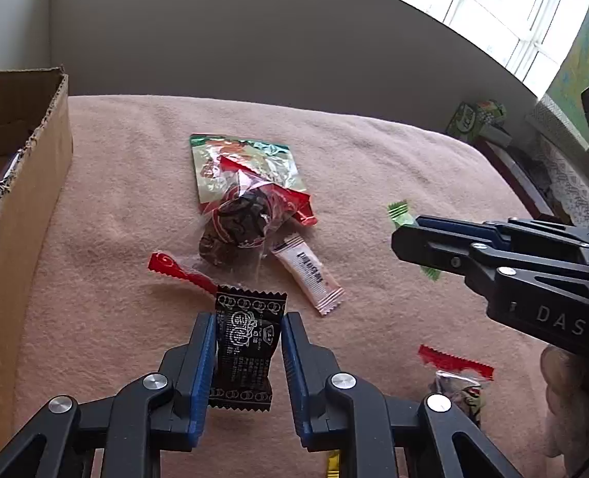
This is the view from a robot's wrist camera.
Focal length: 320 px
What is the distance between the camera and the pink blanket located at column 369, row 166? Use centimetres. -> It's roughly 28.4cm from the lens.
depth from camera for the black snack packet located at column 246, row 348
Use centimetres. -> It's 11.9cm away.
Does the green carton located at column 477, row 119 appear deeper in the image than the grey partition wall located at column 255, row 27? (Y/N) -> Y
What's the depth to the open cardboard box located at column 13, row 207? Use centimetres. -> Depth: 8.2cm.
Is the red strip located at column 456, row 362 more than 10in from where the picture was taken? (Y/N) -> N
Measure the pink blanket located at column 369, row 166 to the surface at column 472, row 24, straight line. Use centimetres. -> Estimated: 186.8cm.
